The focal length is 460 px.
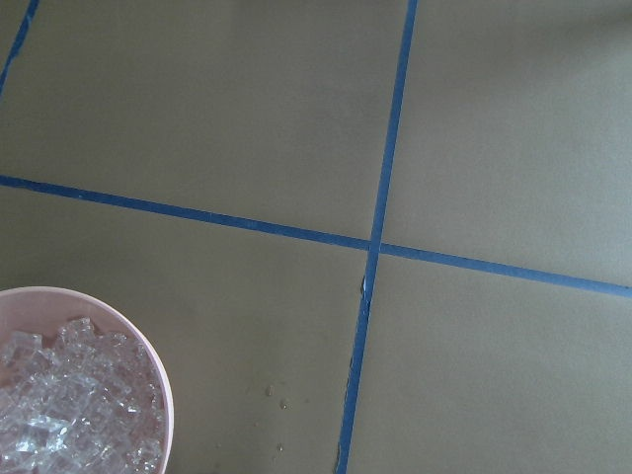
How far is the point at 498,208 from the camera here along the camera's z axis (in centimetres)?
45.6

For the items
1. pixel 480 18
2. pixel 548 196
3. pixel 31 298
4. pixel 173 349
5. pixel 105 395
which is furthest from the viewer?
pixel 480 18

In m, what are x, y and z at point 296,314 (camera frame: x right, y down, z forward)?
(-0.019, 0.074, 0.425)

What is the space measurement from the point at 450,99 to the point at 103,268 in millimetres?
387

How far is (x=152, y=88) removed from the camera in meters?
0.471

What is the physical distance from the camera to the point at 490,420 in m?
0.411

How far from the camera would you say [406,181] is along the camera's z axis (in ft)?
1.504

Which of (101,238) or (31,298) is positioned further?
(101,238)

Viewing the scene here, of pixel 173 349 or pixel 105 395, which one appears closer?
pixel 105 395

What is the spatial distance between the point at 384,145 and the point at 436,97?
0.261 ft

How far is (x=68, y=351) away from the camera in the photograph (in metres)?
0.374

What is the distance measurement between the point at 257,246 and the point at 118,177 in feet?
0.505

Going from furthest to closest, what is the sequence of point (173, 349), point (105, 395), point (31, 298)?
point (173, 349) > point (105, 395) > point (31, 298)

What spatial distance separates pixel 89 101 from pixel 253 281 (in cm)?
25.2

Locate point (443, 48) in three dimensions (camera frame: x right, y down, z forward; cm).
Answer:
(13.7, -20.2, 49.4)

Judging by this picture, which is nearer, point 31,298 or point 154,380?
point 31,298

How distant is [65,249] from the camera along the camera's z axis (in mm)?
430

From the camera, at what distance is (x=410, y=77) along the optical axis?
485 millimetres

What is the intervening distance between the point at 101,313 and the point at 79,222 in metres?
0.125

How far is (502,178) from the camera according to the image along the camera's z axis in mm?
463

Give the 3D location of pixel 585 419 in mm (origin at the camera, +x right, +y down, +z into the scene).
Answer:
(244, 168, 415)

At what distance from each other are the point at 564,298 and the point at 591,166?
0.143m

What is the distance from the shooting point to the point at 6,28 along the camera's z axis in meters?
0.481
